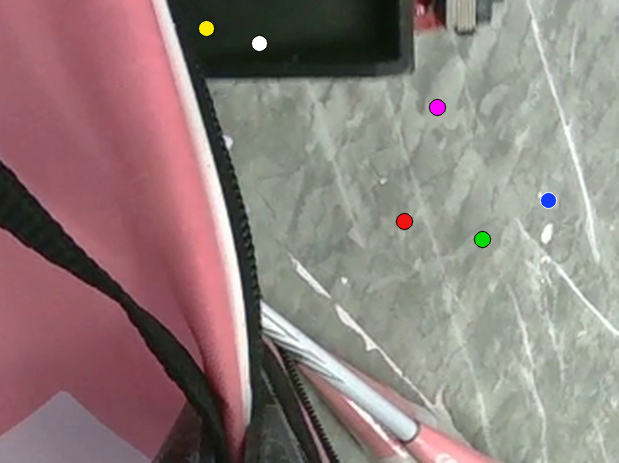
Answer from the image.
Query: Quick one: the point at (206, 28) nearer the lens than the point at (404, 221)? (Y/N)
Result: Y.
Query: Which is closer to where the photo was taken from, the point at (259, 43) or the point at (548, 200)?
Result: The point at (259, 43).
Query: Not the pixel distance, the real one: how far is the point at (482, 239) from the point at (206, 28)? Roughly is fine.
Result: 0.16 meters.
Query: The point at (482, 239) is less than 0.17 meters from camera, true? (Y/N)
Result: N.
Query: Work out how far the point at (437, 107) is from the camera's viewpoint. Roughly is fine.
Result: 0.30 meters.
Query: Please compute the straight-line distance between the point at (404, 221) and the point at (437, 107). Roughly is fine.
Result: 0.04 meters.
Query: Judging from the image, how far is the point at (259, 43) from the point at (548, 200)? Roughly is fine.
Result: 0.18 meters.
